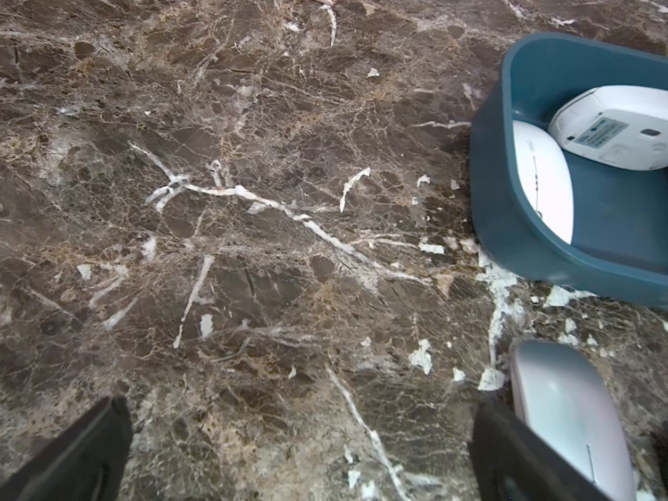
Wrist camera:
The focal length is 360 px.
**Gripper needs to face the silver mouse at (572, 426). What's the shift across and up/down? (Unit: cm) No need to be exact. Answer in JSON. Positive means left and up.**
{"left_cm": -15, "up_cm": -10}

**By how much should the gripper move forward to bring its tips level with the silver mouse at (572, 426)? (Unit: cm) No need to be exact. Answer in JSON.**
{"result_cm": 6}

